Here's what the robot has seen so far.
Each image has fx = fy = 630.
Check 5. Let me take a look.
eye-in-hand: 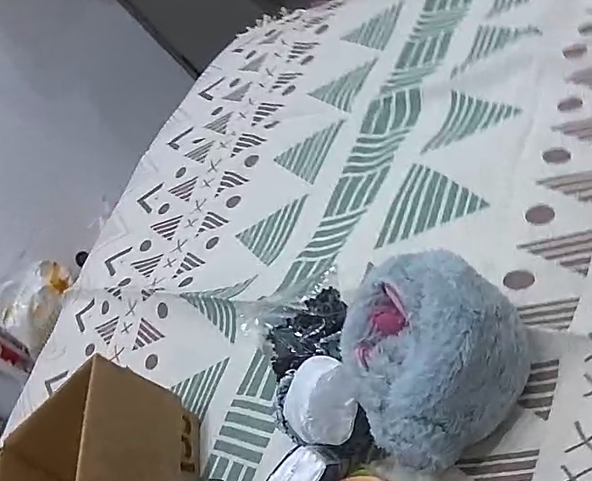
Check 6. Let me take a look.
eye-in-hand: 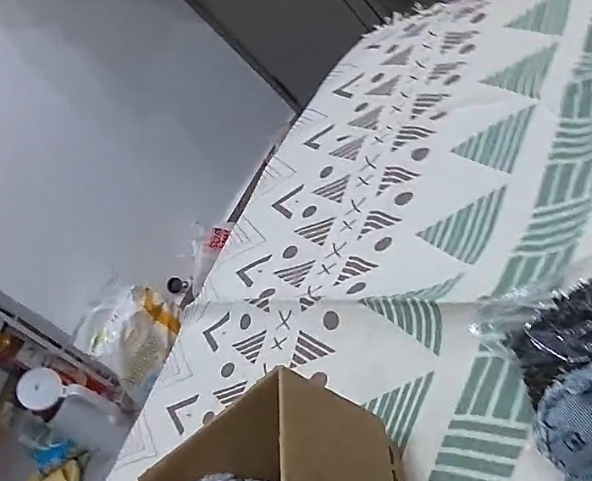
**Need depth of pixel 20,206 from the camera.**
In this image, the depth of pixel 20,206 is roughly 1.37 m.

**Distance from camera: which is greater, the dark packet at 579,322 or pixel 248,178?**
Between the dark packet at 579,322 and pixel 248,178, the one lying at greater depth is pixel 248,178.

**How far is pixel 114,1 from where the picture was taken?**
Along the camera's viewing axis, pixel 114,1 is 1.51 m out.

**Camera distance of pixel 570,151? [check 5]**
The depth of pixel 570,151 is 0.36 m.

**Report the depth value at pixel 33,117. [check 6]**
In camera coordinates, pixel 33,117 has a depth of 1.39 m.

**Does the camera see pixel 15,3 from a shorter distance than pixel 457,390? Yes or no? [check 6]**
No

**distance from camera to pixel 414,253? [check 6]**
The range from the camera to pixel 414,253 is 0.46 m.

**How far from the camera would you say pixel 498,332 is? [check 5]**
Looking through the camera, pixel 498,332 is about 0.26 m away.

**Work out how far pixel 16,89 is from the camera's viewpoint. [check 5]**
The depth of pixel 16,89 is 1.50 m.

